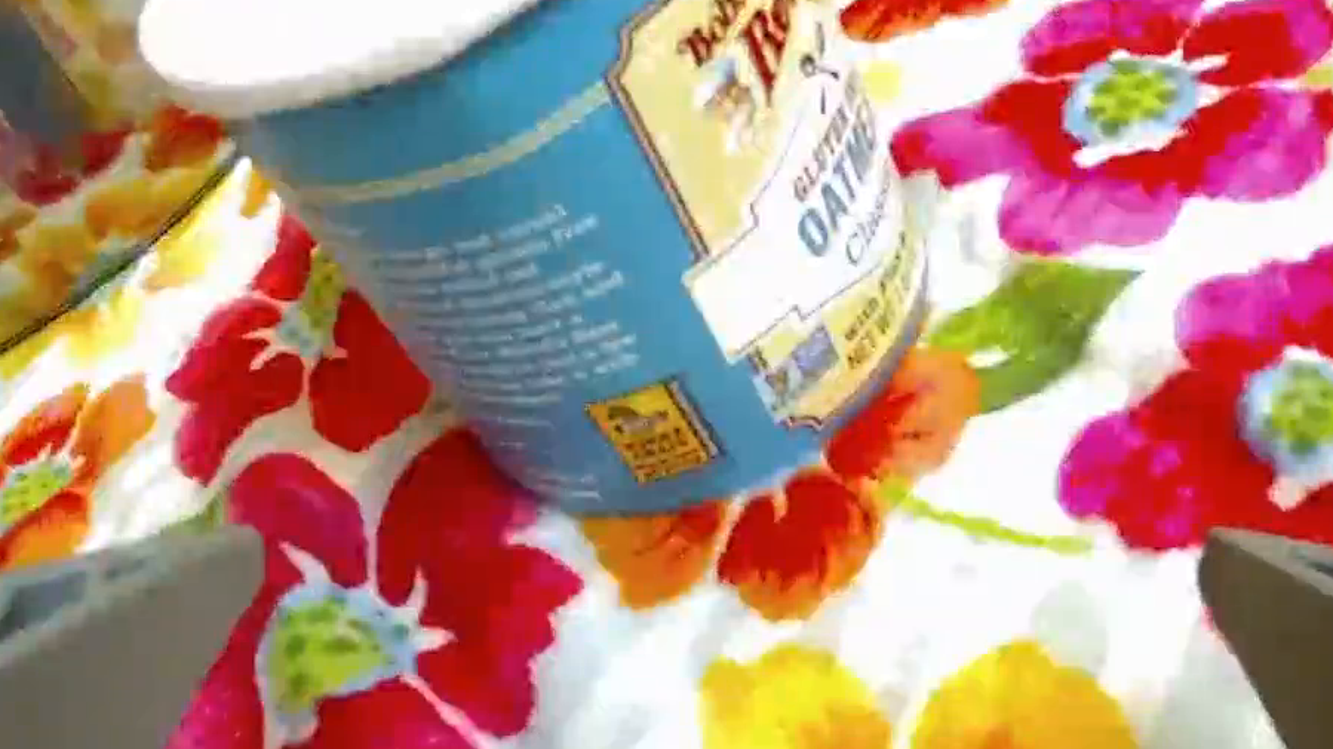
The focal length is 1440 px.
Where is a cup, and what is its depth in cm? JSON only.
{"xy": [522, 48], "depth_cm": 14.7}
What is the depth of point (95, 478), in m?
0.257
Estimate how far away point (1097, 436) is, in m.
0.171
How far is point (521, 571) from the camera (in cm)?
19.2
